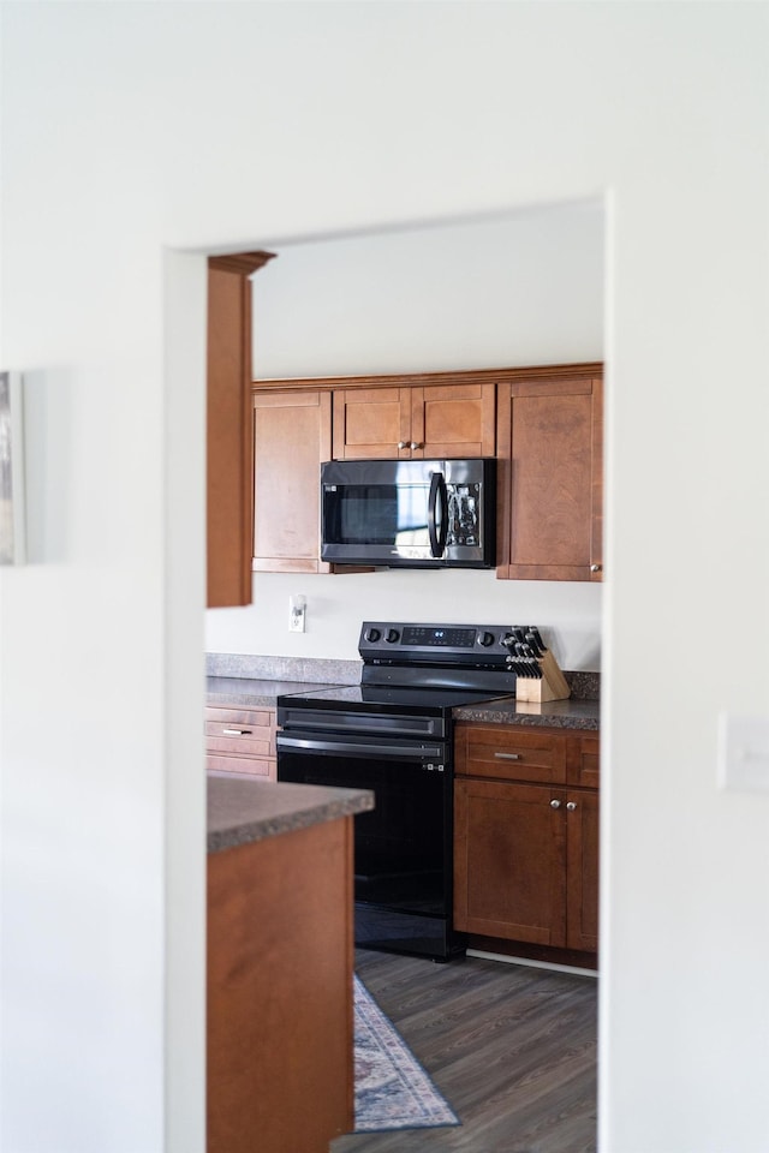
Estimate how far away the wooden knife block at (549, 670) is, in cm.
470.7
